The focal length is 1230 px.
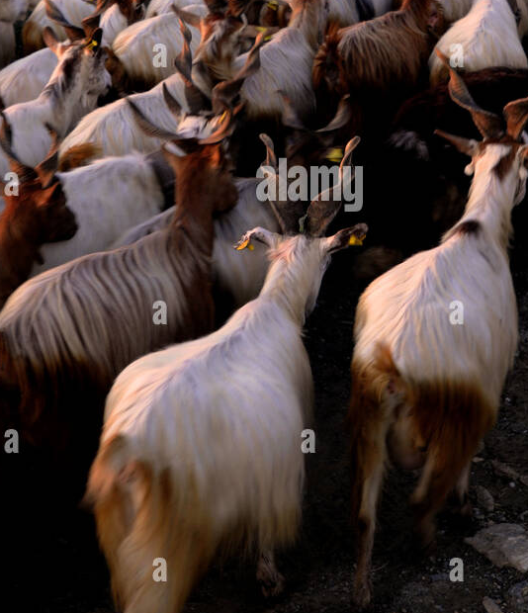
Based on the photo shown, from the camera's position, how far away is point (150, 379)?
3.67m

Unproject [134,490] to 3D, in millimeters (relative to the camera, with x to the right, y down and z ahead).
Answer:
(-359, 513, 3489)

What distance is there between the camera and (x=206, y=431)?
3580 mm

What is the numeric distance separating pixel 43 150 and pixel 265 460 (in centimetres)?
243

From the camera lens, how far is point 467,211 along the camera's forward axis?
4703 millimetres

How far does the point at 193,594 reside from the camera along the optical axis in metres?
4.24

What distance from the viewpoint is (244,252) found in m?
4.85

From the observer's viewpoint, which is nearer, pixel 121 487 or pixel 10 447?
pixel 121 487

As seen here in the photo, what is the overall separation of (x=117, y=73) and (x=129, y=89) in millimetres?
157

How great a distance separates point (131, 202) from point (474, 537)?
6.27ft

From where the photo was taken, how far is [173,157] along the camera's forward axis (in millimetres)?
4763

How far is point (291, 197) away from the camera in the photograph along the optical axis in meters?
4.85

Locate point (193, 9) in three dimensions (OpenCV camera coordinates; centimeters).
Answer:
(-39, -163, 668)

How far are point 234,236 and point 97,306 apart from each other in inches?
33.6

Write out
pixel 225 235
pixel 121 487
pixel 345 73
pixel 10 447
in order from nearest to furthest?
pixel 121 487 → pixel 10 447 → pixel 225 235 → pixel 345 73

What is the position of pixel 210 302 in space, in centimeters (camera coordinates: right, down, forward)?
(-20, -2, 460)

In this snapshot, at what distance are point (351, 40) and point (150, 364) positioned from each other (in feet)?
10.4

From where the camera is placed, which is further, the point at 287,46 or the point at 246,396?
the point at 287,46

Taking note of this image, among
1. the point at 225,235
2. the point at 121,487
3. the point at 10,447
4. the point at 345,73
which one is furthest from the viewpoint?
the point at 345,73

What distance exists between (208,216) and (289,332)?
2.73ft

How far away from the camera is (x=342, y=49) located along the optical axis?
6.38 meters

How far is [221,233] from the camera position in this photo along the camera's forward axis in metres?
4.90

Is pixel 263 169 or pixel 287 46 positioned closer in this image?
pixel 263 169
